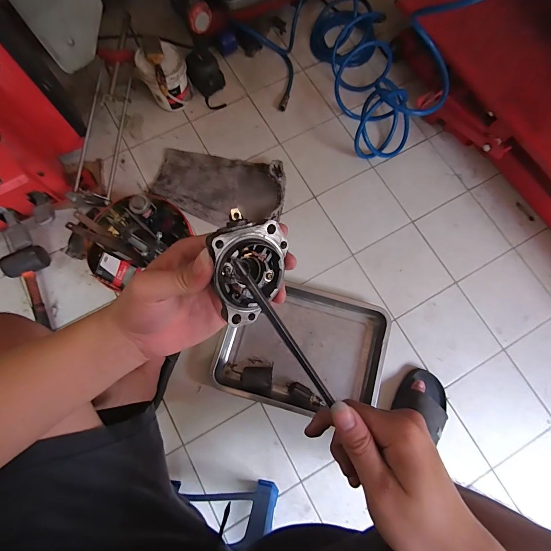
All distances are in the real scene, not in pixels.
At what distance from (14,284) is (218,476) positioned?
698 millimetres

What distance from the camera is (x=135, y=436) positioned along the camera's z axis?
419 millimetres

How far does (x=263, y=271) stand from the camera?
0.241m

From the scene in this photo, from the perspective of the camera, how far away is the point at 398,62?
3.194ft

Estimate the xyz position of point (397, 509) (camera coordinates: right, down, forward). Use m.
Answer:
(0.081, 0.156, 0.211)

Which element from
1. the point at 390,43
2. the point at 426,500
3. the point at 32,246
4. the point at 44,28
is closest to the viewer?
the point at 426,500

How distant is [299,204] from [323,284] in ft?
0.779

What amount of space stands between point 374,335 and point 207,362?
416 mm

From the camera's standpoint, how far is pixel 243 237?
0.221m

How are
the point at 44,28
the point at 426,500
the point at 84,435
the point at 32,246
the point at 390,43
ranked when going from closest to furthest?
the point at 426,500 < the point at 84,435 < the point at 44,28 < the point at 32,246 < the point at 390,43

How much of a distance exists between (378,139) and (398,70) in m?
0.249

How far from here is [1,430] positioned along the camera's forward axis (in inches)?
9.55

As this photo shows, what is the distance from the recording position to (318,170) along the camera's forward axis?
91.5 centimetres

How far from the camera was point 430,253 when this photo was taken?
2.808 feet

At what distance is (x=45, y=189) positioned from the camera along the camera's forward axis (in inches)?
31.06

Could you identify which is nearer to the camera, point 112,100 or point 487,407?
point 487,407

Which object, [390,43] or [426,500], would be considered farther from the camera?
[390,43]

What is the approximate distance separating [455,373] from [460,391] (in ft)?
0.132

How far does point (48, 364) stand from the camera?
0.808ft

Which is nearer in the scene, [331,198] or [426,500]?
[426,500]

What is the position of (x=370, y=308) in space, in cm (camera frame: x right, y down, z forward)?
(23.4, 8.3, 78.6)

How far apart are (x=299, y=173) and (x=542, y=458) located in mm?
942

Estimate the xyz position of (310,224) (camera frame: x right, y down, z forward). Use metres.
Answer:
(0.097, -0.140, 0.873)
